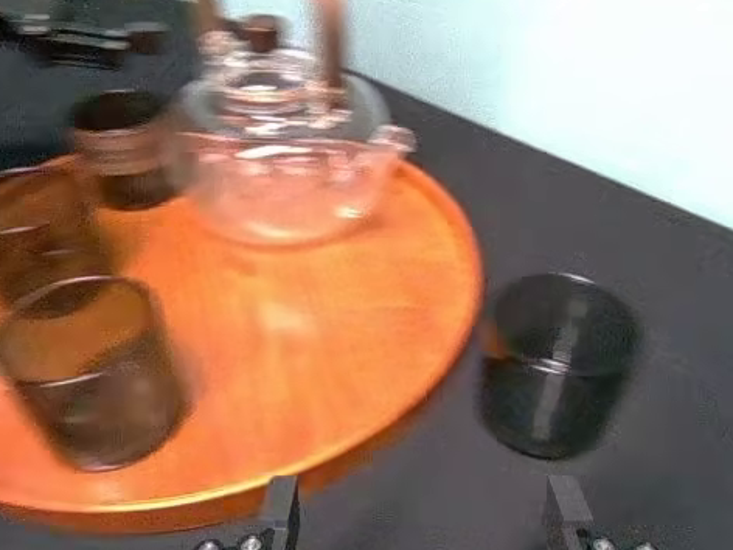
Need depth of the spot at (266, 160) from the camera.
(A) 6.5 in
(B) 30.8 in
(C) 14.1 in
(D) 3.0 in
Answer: C
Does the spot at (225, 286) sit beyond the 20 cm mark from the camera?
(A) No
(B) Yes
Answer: B
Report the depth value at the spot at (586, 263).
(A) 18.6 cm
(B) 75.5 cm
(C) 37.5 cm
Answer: C
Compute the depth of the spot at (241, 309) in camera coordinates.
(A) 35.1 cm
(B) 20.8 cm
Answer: A
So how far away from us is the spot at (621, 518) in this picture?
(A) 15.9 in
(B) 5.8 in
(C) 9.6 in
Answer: C
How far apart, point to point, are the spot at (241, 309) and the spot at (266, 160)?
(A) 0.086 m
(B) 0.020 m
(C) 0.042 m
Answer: A
